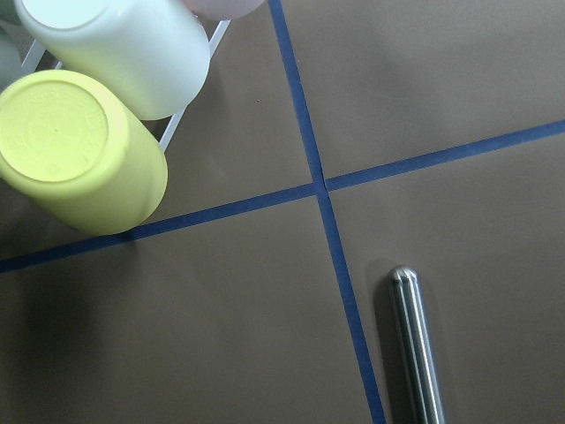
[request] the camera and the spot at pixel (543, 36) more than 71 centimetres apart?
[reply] No
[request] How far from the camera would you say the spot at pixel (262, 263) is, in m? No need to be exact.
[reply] 0.32 metres.
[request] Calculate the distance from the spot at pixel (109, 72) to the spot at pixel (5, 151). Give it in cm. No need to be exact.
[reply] Roughly 6 centimetres.
